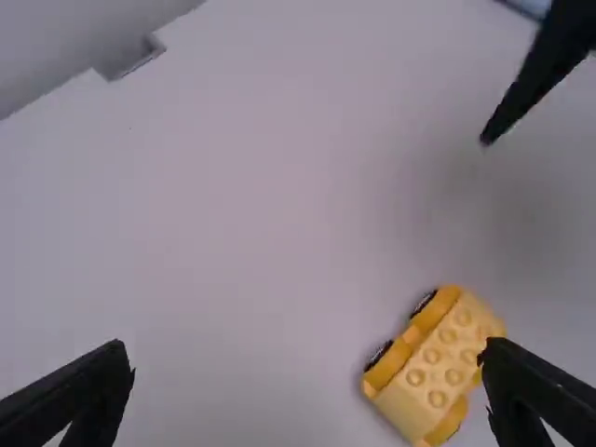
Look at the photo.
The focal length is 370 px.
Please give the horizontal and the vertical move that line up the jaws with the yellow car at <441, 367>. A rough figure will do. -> Move the gripper 3 inches to the right and 4 inches down.
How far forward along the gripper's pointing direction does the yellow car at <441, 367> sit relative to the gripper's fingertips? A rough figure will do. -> About 3 inches.
